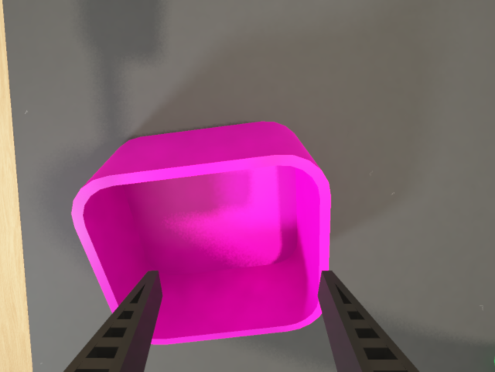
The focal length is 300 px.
The planar move that aligns the end effector with the surface at (x=58, y=352) is 0.187 meters left and 0.199 meters down.
To bring the tool in line with the bin near (x=211, y=229), nudge it left.
Measured at the fingertips, my distance to the surface at (x=39, y=263) is 0.214 meters.
Along where the gripper points, the separation between its tips and the bin near (x=211, y=229) is 0.103 meters.
Moving straight along its axis, the tool tip reaches the level of the surface at (x=58, y=352) after 0.097 meters.
